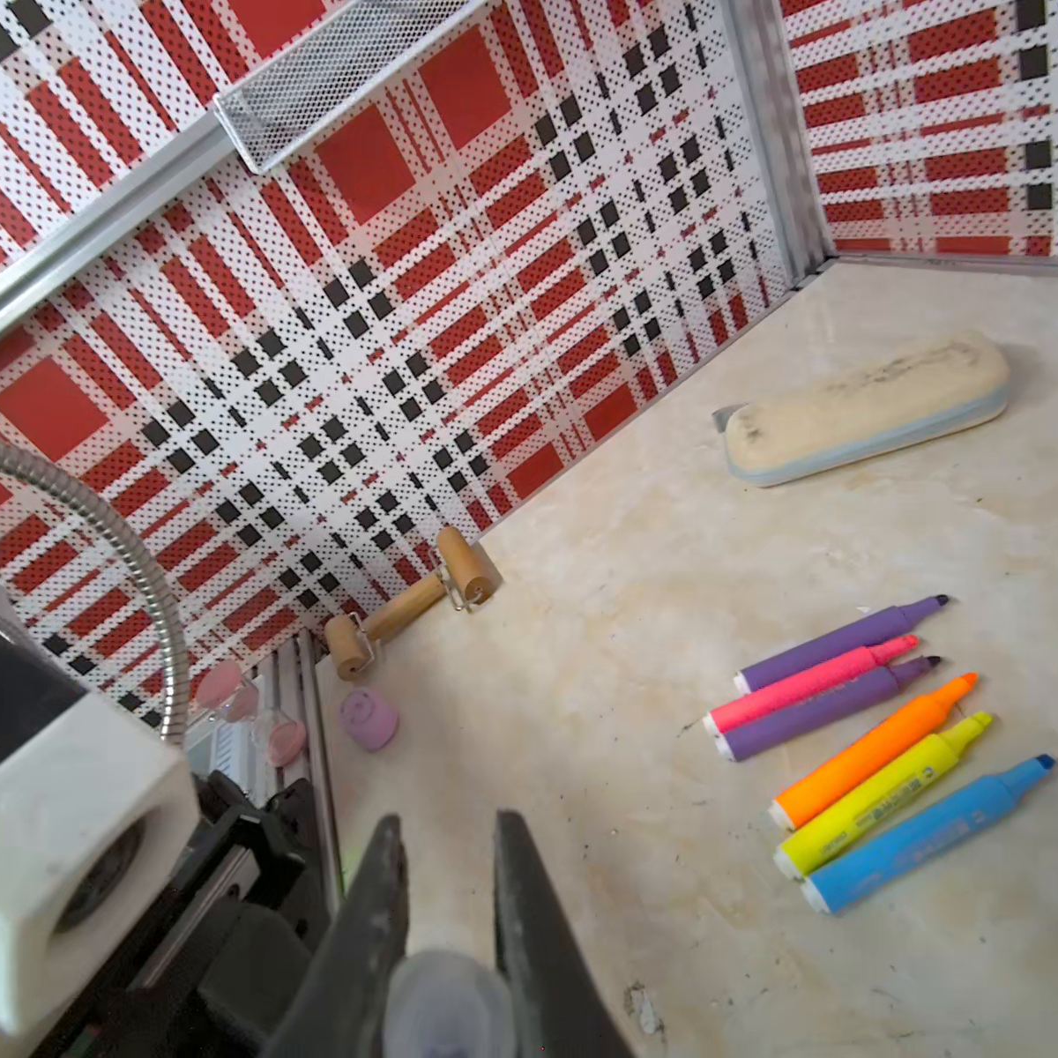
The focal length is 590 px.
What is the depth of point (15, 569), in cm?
58.8
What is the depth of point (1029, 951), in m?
0.24
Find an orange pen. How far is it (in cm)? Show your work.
Location: (925, 711)
Opposite edges: (776, 821), (977, 676)
Size in the image = √((977 - 776)² + (821 - 676)²) = 248 px
Physical size ≈ 12.4 cm
Depth = focal length · physical size / size in the image = 590 · 12.4 / 248 = 29.5 cm
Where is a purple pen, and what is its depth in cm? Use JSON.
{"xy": [883, 626], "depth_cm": 34.2}
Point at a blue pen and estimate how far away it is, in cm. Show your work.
Location: (989, 799)
Opposite edges: (809, 902), (1054, 761)
Size in the image = √((1054 - 809)² + (902 - 761)²) = 283 px
Physical size ≈ 12.3 cm
Depth = focal length · physical size / size in the image = 590 · 12.3 / 283 = 25.6 cm
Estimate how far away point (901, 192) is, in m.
0.59
